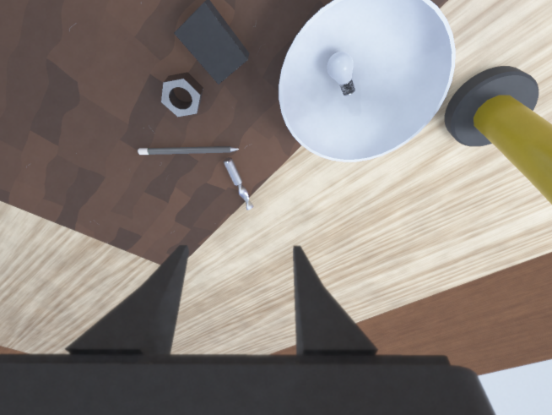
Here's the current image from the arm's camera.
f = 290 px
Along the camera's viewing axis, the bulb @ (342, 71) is 28.8 centimetres out.
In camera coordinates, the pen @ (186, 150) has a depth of 37.4 centimetres.
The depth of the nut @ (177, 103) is 32.9 centimetres.
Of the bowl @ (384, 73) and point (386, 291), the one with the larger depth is point (386, 291).
